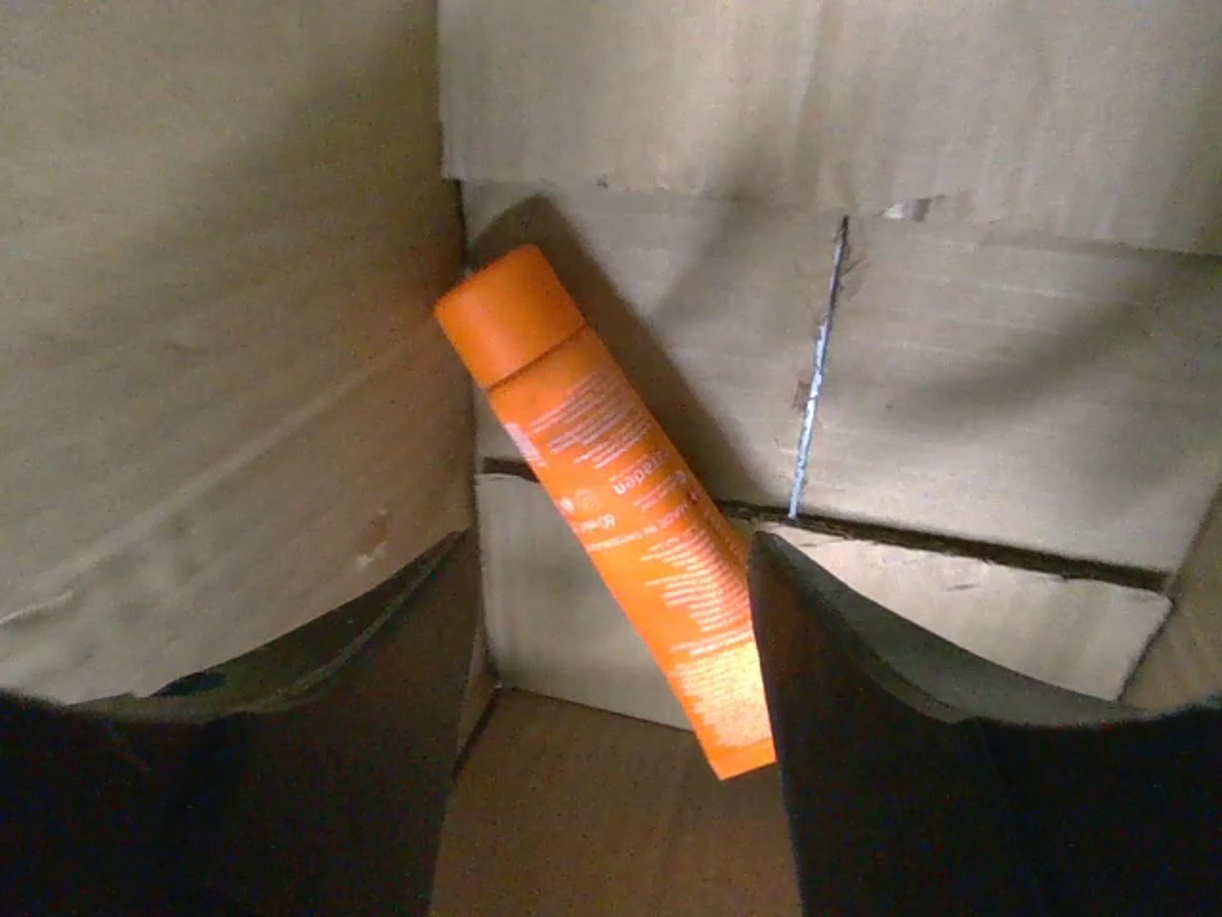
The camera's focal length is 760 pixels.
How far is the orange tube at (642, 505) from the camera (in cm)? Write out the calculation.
Physical span ≈ 3.7 cm
Endpoints: (580, 544), (694, 474)
Span in pixels = √((694 - 580)² + (544 - 474)²) = 134 px
Depth = focal length · physical span / span in pixels = 760 · 3.7 / 134 = 21.0 cm
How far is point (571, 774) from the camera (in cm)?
25.7
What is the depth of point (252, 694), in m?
0.07
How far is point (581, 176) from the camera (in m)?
0.19
